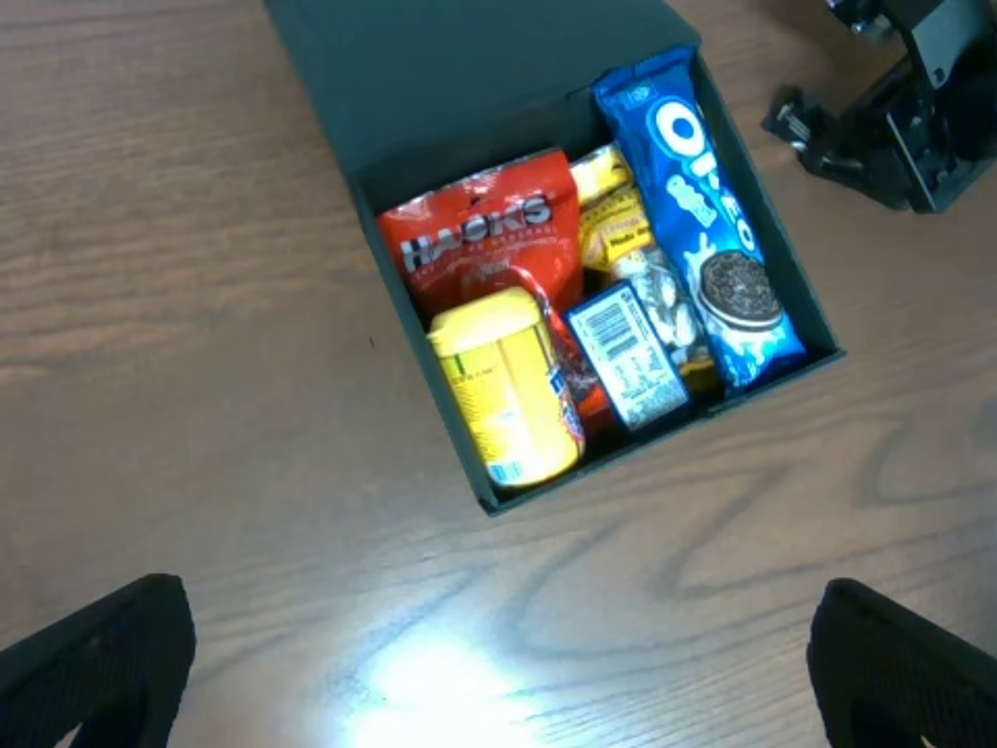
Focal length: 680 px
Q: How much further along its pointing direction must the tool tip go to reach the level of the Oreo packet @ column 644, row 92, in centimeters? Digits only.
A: 29.4
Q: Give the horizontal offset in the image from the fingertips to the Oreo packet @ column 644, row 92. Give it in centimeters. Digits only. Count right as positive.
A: 7.5
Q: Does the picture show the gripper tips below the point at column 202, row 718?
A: no
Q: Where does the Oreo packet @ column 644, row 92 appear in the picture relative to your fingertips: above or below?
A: above
